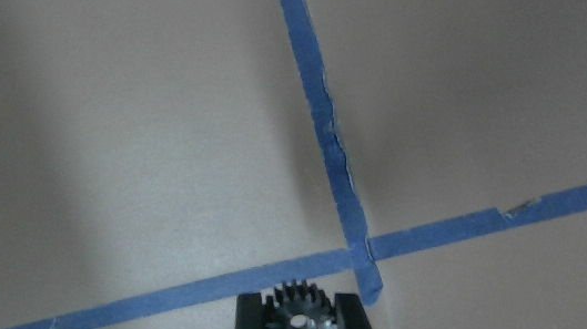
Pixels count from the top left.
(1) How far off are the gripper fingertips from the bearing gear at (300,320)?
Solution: about 0.017 meters
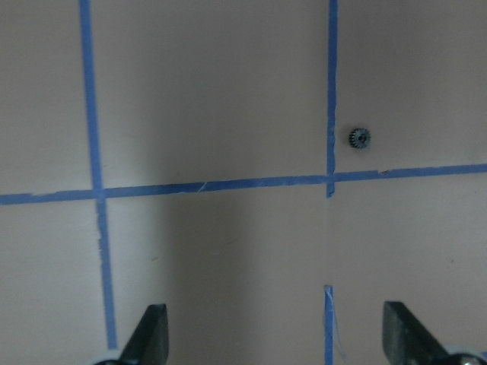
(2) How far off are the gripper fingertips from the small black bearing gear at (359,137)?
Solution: about 0.270 meters
